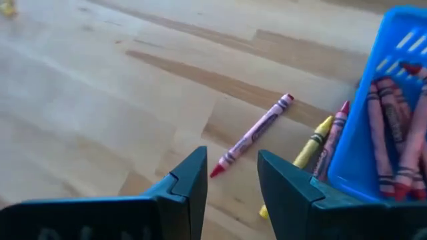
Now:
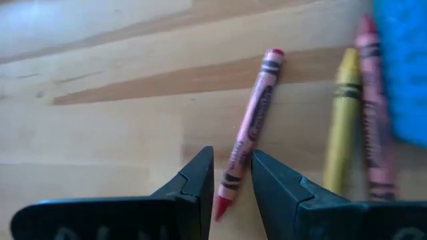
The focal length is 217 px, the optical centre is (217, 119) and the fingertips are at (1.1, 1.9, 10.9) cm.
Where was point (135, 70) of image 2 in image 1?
[197, 61]
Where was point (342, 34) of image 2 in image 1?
[329, 104]
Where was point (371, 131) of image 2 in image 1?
[318, 165]
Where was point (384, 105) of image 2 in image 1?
[331, 154]
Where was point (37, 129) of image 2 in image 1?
[106, 64]
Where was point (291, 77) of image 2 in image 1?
[291, 115]
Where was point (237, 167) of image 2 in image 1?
[237, 152]
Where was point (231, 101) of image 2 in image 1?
[249, 111]
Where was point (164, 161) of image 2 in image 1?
[190, 128]
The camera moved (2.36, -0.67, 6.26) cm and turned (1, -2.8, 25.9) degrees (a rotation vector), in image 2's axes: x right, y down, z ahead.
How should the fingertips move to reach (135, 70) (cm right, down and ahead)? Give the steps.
In image 1: (197, 61)
Lens distortion: small
With the camera's turn undone = (197, 61) rotated by (-1, 2.8, -25.9) degrees = (185, 77)
Parallax in x = 185 - 135 = 50 px
Pixels from centre = 185 - 217 = -32 px
Depth = (focal length × move right - pixels from centre × move ahead) / parallax = (217 × 2.36 - (-32) × 6.26) / 50 = (512.12 - (-200.32)) / 50 = 712.44 / 50 = 14.2 cm
Right of the camera = (x - centre x) × depth / focal length = (135 - 217) × 14.2 / 217 = -5.4 cm
Down from the camera = (y - centre y) × depth / focal length = (70 - 119) × 14.2 / 217 = -3.2 cm
From the fingertips = (right, down, depth) - fingertips = (-5.4, -3.2, 14.2) - (1.1, 1.9, 10.9) = (-6.5, -5.1, 3.3) cm
Between the fingers? no
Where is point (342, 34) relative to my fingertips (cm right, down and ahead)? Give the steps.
In image 1: (329, 104)
Lens distortion: small
With the camera's turn undone = (329, 104) rotated by (-1, 2.8, -25.9) degrees = (325, 57)
Parallax in y = 57 - 34 = 23 px
Pixels from centre = 57 - 119 = -62 px
Depth = (focal length × move down - pixels from centre × move ahead) / parallax = (217 × (-0.67) - (-62) × 6.26) / 23 = (-145.39 - (-388.12)) / 23 = 242.73 / 23 = 10.6 cm
Right of the camera = (x - centre x) × depth / focal length = (342 - 217) × 10.6 / 217 = 6.1 cm
Down from the camera = (y - centre y) × depth / focal length = (34 - 119) × 10.6 / 217 = -4.2 cm
From the fingertips = (right, down, depth) - fingertips = (6.1, -4.2, 10.6) - (1.1, 1.9, 10.9) = (5.0, -6.1, -0.3) cm
Between the fingers? no
